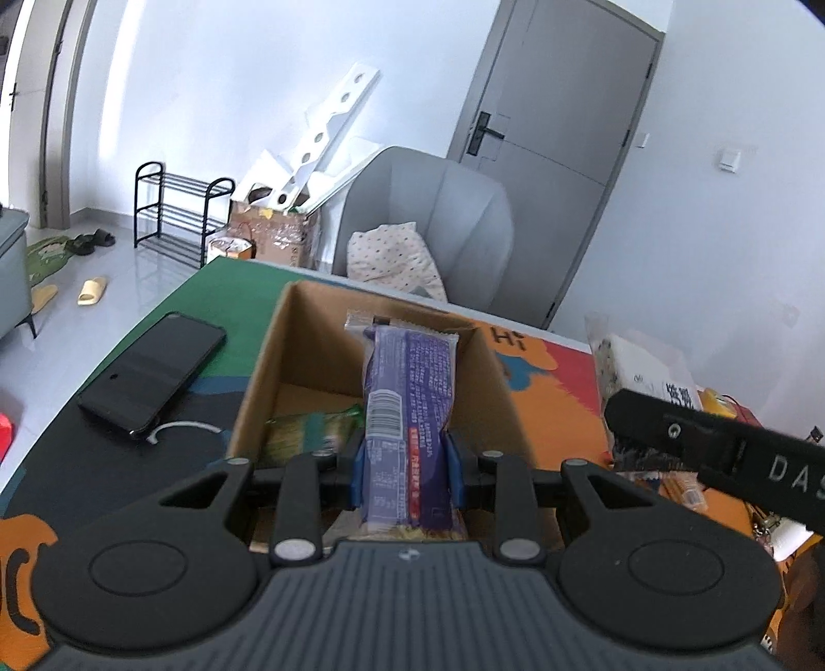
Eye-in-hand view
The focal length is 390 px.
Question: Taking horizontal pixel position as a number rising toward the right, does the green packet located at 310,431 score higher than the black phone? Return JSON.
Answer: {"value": "yes"}

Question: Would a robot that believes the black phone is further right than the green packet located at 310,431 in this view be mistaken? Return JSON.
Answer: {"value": "yes"}

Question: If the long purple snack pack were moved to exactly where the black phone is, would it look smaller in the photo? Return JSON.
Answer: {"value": "yes"}

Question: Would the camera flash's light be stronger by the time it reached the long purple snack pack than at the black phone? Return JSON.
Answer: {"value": "yes"}

